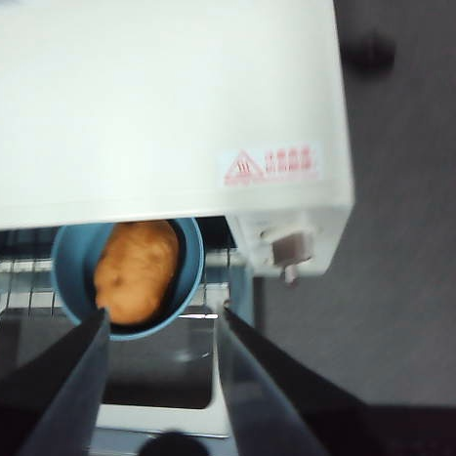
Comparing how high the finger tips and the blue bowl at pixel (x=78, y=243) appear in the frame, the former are lower.
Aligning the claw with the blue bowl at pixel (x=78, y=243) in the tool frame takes 3 in to the left and 3 in down.
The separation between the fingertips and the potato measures 7 in.
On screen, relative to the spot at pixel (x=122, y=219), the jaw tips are lower.
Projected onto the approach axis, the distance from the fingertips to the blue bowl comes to 9 in.
